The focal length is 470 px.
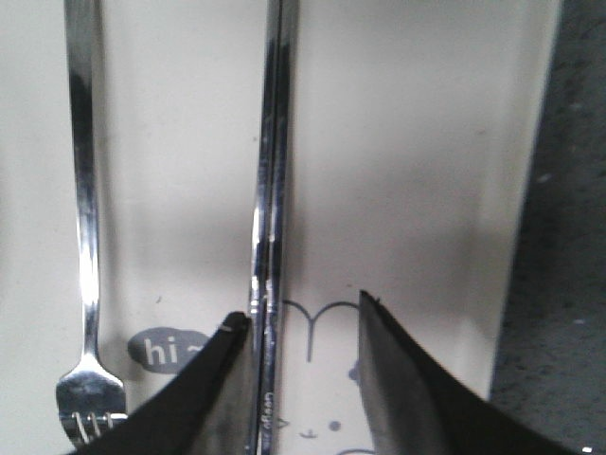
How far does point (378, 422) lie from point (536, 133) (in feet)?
0.360

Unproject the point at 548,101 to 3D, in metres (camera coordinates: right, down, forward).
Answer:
(0.081, -0.037, 0.154)

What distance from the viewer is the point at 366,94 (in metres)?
0.152

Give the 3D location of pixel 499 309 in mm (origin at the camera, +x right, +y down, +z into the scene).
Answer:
(71, 33, 167)

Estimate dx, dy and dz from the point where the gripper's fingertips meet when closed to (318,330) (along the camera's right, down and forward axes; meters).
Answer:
(0.004, 0.009, 0.051)

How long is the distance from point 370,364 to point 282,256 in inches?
2.57

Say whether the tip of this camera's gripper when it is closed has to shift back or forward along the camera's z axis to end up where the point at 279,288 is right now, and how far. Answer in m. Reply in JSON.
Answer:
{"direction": "forward", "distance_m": 0.047}

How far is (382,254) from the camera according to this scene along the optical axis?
162 mm

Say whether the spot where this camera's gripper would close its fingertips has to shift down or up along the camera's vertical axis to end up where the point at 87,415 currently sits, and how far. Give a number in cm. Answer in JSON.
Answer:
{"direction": "down", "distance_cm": 3.5}

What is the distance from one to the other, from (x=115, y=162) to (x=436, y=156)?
4.21 inches

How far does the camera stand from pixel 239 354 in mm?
92

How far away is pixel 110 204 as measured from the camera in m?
0.159

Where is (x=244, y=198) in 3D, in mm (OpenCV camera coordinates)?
(-19, -6, 159)

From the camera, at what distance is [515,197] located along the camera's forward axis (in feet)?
0.523

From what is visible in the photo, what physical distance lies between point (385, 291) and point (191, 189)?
0.076 m

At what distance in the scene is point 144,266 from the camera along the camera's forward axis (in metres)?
0.164

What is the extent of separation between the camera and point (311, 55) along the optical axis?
0.149 metres

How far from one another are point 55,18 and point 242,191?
79 mm

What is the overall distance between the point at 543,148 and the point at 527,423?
10.2cm

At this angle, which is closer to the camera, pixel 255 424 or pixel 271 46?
pixel 271 46

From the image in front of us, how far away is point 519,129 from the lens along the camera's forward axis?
15.5cm

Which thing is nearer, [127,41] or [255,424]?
[127,41]

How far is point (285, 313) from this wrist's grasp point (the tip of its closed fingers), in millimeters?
51

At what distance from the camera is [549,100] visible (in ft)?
0.504
